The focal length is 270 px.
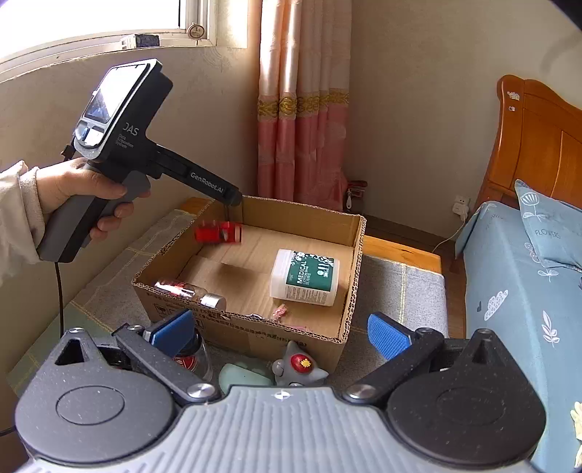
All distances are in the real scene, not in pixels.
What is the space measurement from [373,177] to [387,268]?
1.051 meters

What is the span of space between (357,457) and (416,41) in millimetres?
1428

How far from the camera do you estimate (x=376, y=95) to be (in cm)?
110.3

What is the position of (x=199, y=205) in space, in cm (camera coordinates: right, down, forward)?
(-18.3, -9.8, 58.9)

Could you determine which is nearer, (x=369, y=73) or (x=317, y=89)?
(x=317, y=89)

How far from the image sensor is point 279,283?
1.088ft

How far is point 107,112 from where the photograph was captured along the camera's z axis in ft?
0.459

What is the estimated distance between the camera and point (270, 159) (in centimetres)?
78.5

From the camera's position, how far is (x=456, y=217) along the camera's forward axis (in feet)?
4.119

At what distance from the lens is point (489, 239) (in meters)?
0.831

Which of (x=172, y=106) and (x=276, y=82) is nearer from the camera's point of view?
(x=172, y=106)

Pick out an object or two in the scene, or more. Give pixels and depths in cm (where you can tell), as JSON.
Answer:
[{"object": "pink keychain", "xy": [280, 313], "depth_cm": 34.1}, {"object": "open cardboard box", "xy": [349, 313], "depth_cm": 27.3}, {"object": "silver lid", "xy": [212, 301]}, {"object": "clear jar", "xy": [195, 355]}]

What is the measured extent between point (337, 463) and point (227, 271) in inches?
14.78

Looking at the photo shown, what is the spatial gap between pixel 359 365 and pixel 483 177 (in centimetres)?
131.0

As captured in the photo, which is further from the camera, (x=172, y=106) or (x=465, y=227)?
(x=465, y=227)

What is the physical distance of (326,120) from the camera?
94.5cm

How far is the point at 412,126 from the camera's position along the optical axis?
3.647 feet

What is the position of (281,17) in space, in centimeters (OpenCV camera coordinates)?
(0.2, -59.7, 50.8)
